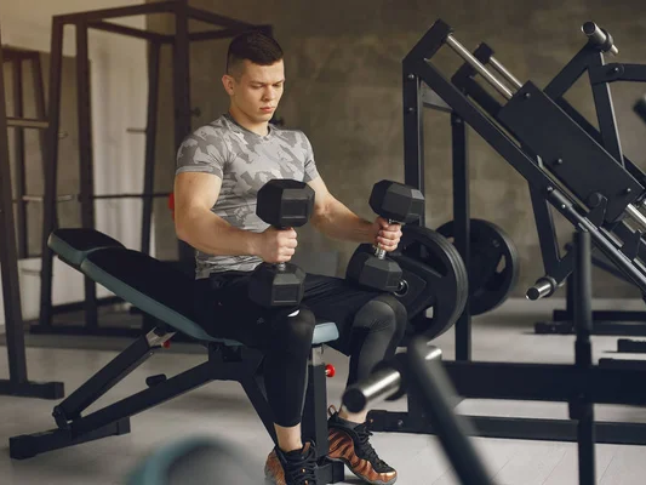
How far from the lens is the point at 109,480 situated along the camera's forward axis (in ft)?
8.40

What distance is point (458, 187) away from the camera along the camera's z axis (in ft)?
10.6

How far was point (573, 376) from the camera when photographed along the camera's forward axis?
750 mm

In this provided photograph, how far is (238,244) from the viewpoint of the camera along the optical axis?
2202 mm

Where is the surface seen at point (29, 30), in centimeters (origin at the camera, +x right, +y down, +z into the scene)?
(-182, -131, 570)

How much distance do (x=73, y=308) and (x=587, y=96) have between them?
12.2ft

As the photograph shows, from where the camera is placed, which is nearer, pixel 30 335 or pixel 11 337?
pixel 11 337

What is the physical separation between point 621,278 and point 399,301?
11.1 ft

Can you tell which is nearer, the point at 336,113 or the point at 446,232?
the point at 446,232

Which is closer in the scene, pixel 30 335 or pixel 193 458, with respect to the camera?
pixel 193 458

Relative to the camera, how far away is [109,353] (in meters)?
4.70

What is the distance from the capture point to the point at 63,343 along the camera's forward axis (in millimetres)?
5038

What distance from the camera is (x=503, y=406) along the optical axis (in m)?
3.35

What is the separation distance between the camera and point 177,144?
4.81 meters

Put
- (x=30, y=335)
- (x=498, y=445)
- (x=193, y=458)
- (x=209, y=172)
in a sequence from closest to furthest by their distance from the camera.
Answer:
(x=193, y=458) < (x=209, y=172) < (x=498, y=445) < (x=30, y=335)

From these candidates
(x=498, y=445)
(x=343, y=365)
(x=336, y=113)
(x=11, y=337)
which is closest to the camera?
(x=498, y=445)

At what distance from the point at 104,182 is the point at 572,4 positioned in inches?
134

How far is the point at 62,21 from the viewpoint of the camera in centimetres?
529

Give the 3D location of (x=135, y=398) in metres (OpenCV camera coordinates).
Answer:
(-0.53, 0.44, 2.62)

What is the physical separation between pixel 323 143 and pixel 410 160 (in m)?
3.77

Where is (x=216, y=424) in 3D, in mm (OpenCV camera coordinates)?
(-366, 625, 3149)

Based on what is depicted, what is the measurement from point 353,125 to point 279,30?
93cm

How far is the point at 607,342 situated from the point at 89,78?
3497 millimetres
